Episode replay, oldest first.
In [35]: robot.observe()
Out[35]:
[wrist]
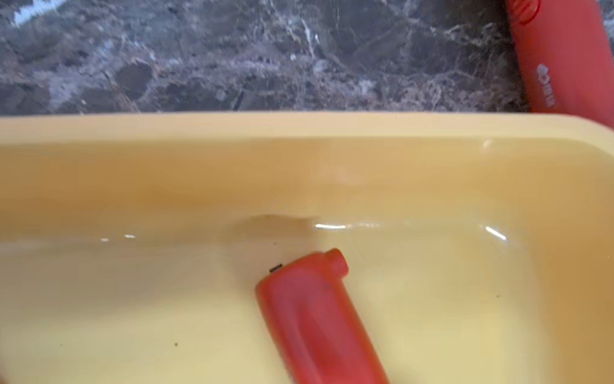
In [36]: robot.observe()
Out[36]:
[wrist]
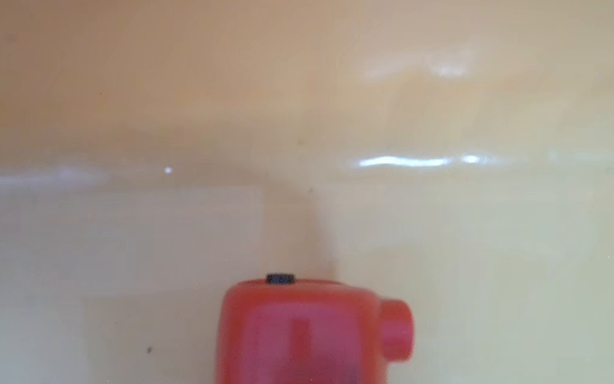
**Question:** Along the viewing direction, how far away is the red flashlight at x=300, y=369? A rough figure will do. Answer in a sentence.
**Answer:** The range from the camera to the red flashlight at x=300, y=369 is 7 centimeters.

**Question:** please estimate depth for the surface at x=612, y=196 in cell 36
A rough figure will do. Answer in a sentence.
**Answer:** The depth of the surface at x=612, y=196 in cell 36 is 11 centimeters.

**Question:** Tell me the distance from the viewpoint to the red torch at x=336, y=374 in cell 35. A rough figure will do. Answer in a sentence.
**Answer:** The estimated depth of the red torch at x=336, y=374 in cell 35 from the camera is 15 centimeters.

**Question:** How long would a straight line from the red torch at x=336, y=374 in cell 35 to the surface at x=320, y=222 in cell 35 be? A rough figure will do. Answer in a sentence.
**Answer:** The red torch at x=336, y=374 in cell 35 and the surface at x=320, y=222 in cell 35 sit about 7 centimeters from each other.

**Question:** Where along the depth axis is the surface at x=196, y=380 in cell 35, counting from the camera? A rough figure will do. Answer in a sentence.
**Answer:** The camera is separated from the surface at x=196, y=380 in cell 35 by 17 centimeters.

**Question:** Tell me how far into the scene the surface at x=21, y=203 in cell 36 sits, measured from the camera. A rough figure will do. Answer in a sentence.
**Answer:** The distance between the lens and the surface at x=21, y=203 in cell 36 is 11 centimeters.

